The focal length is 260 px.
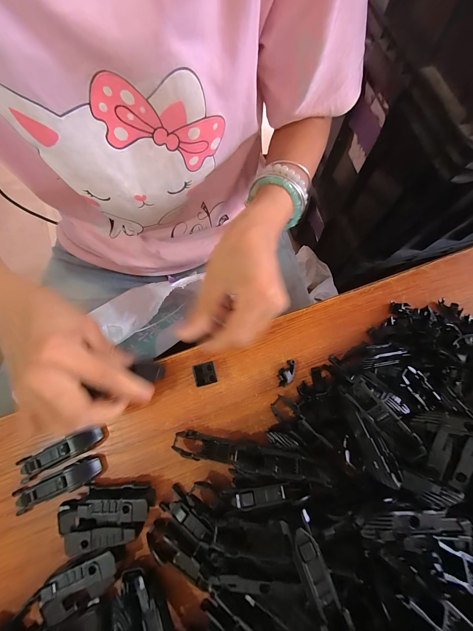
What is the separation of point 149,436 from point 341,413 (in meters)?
0.169

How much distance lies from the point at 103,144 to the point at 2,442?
27.2 centimetres

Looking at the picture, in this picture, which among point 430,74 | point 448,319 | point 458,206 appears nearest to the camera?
point 448,319

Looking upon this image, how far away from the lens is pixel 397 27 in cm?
34.7

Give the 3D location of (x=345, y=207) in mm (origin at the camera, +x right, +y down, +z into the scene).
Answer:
(261, -258, 612)

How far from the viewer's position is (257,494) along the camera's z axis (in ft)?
0.639

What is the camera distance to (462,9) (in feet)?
0.927

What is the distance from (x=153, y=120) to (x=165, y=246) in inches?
6.29

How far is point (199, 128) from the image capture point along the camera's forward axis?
204 millimetres

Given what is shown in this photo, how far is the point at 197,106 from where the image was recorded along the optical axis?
0.189 metres

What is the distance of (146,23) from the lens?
0.475ft

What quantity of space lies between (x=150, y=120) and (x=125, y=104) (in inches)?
0.71

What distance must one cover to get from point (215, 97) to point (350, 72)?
0.471 ft

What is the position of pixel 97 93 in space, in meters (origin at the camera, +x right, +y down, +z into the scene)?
(-0.095, -0.152, 0.176)

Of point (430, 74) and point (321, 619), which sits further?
point (430, 74)

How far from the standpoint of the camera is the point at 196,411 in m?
0.239

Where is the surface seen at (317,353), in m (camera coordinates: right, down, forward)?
(0.080, 0.038, 0.252)

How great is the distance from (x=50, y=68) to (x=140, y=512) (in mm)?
306

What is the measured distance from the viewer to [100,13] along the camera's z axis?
0.454 feet

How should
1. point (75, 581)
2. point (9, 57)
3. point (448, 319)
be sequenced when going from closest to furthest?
point (9, 57)
point (75, 581)
point (448, 319)

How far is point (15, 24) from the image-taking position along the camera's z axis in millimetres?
138

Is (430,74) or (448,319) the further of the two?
(430,74)

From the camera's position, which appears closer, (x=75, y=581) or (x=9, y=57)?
(x=9, y=57)
